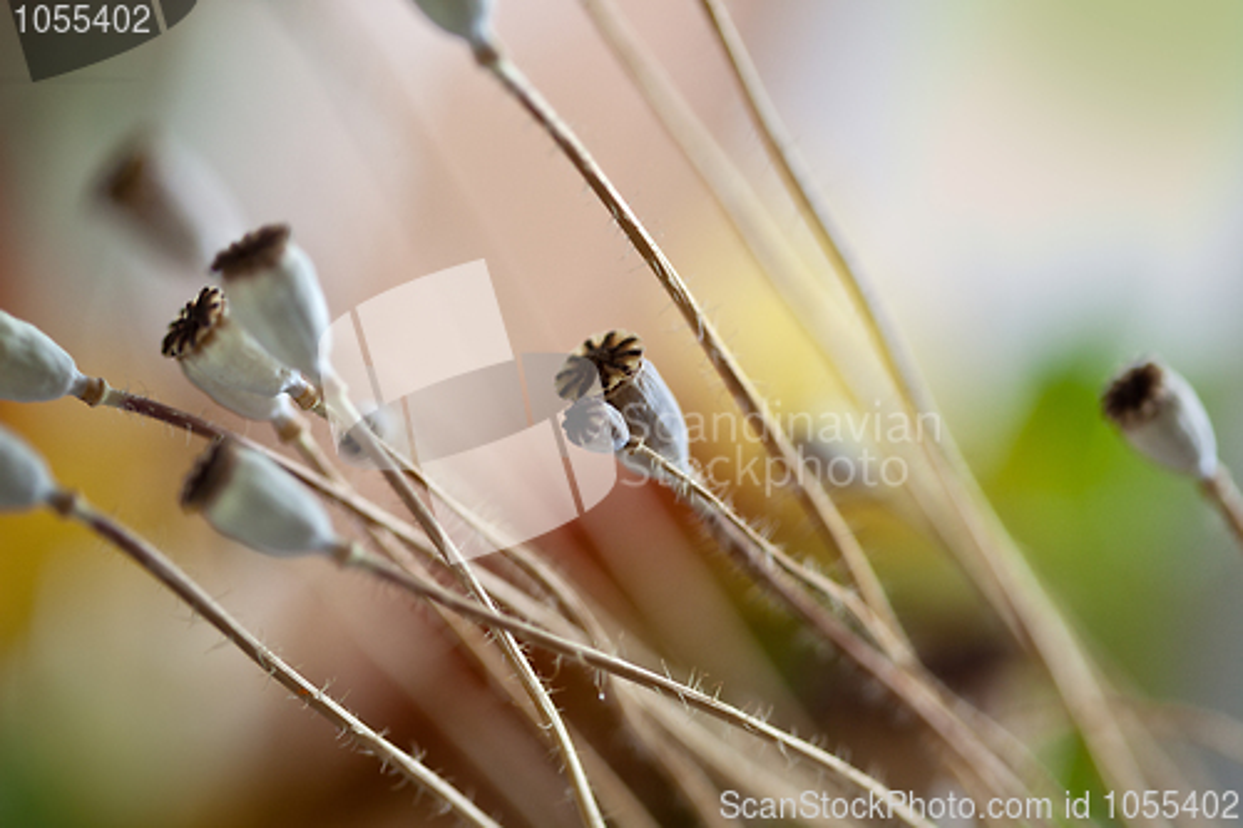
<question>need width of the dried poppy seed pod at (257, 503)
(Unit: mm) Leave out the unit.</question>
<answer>8</answer>
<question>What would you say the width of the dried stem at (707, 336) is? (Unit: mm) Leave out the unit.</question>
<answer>2</answer>
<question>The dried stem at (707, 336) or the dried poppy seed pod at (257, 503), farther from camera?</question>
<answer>dried stem</answer>
